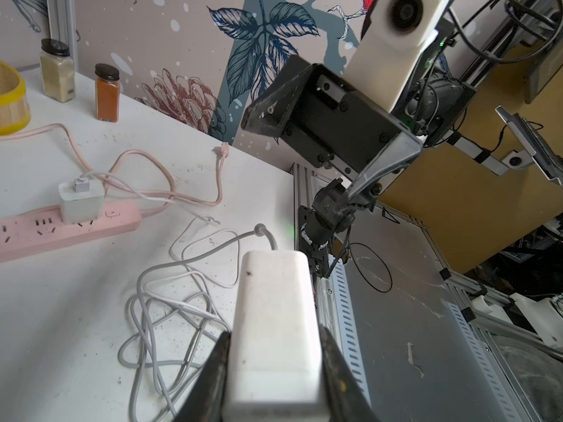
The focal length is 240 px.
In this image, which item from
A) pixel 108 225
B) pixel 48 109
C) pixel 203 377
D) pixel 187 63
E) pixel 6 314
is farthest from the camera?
pixel 187 63

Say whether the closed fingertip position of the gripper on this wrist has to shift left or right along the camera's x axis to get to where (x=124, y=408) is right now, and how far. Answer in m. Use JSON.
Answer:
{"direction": "left", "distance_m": 0.163}

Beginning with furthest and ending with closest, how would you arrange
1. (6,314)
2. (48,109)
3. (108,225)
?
(48,109), (108,225), (6,314)

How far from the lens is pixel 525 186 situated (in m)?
0.900

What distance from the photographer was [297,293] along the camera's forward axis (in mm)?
90

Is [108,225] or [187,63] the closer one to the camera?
[108,225]

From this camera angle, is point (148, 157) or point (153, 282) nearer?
point (153, 282)

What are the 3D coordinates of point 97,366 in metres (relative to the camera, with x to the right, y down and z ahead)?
(-0.208, 0.164, 0.259)

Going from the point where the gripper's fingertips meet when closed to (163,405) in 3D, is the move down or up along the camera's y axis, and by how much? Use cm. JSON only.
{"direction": "down", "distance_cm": 15.8}

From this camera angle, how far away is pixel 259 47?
62.5cm

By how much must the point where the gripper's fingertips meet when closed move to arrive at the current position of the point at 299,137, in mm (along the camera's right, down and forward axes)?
(21, -114, 128)

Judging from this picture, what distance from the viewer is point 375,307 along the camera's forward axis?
1.751 feet

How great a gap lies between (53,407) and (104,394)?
0.137ft

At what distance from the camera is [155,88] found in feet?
2.272

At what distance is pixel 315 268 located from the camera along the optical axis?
0.514 m

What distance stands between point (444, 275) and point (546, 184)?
540 mm

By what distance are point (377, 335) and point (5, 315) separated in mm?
560

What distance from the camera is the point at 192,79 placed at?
2.214ft

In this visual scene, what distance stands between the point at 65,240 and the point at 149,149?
283 millimetres

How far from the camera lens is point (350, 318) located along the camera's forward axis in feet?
1.575

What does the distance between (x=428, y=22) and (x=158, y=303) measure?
0.395 m

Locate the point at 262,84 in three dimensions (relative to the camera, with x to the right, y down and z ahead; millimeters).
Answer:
(-57, -344, 680)

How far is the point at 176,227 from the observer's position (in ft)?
1.403

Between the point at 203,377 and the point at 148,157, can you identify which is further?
the point at 148,157

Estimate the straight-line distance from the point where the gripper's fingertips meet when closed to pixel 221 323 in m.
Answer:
0.287

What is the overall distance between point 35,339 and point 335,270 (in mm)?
495

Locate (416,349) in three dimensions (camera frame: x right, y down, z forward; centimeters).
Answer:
(27.4, 26.5, 50.6)
